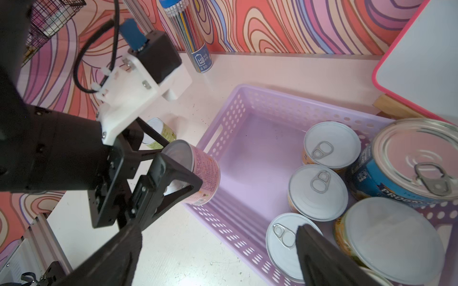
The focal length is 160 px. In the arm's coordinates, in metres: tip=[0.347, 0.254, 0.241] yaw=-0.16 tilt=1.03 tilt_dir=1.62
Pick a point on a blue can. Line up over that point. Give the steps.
Blue can: at (404, 168)
Where the gripper would land: (263, 241)
Error right in the picture ≈ 0.169 m
Error up in the picture ≈ 0.063 m
Picture right, in the arm's axes = (cos(yaw), sin(yaw)) = (cos(-0.16), sin(-0.16)) = (0.987, -0.159)
Picture up, in the arm's axes = (-sin(yaw), cos(yaw)) = (0.159, 0.987)
Move = error right × picture right + error up × picture up = 0.169 × (0.987, -0.159) + 0.063 × (0.159, 0.987) = (0.177, 0.035) m
Goal = tip + move = (0.347, 0.254) + (0.177, 0.035) = (0.524, 0.289) m
Distance to move = √(0.177² + 0.035²) = 0.180 m
Already lined up (within 0.02 m)? 0.180 ≥ 0.02, so no
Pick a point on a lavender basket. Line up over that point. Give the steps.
Lavender basket: at (253, 136)
Where the gripper would land: (263, 241)
Error right in the picture ≈ 0.002 m
Error up in the picture ≈ 0.201 m
Picture right, in the arm's axes = (cos(yaw), sin(yaw)) = (cos(-0.16), sin(-0.16)) = (0.987, -0.159)
Picture up, in the arm's axes = (-sin(yaw), cos(yaw)) = (0.159, 0.987)
Move = error right × picture right + error up × picture up = 0.002 × (0.987, -0.159) + 0.201 × (0.159, 0.987) = (0.034, 0.198) m
Goal = tip + move = (0.347, 0.254) + (0.034, 0.198) = (0.381, 0.452) m
Distance to move = √(0.034² + 0.198²) = 0.201 m
Already lined up (within 0.02 m)? 0.201 ≥ 0.02, so no
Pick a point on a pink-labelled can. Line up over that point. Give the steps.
Pink-labelled can: at (189, 156)
Where the gripper would land: (263, 241)
Error right in the picture ≈ -0.064 m
Error up in the picture ≈ 0.085 m
Picture right, in the arm's axes = (cos(yaw), sin(yaw)) = (cos(-0.16), sin(-0.16)) = (0.987, -0.159)
Picture up, in the arm's axes = (-sin(yaw), cos(yaw)) = (0.159, 0.987)
Move = error right × picture right + error up × picture up = -0.064 × (0.987, -0.159) + 0.085 × (0.159, 0.987) = (-0.050, 0.094) m
Goal = tip + move = (0.347, 0.254) + (-0.050, 0.094) = (0.297, 0.348) m
Distance to move = √((-0.050)² + 0.094²) = 0.106 m
Already lined up (within 0.02 m)? 0.106 ≥ 0.02, so no
